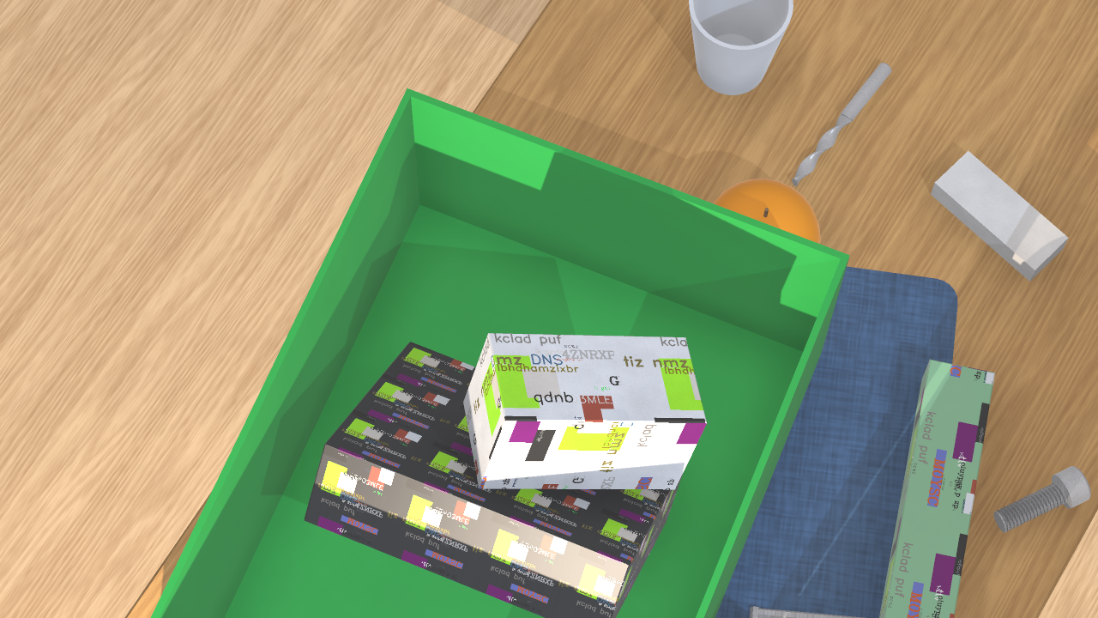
What's the range from the camera to the box @ (x=462, y=528)?
(A) 3.4 ft
(B) 2.2 ft
(C) 8.2 ft
(D) 5.3 ft
(D)
From the camera, how far is the block @ (x=998, y=215)?
(A) 6.0 ft
(B) 3.5 ft
(A)
Give me the direct distance from the box @ (x=462, y=528) to the spot at (x=508, y=245).
(A) 0.9 ft
(B) 2.2 ft
(C) 0.6 ft
(D) 1.4 ft
(A)
How much distance lies between the spot at (x=291, y=242) and the block @ (x=998, y=215), point to point?
(A) 1.6 ft
(B) 3.6 ft
(B)
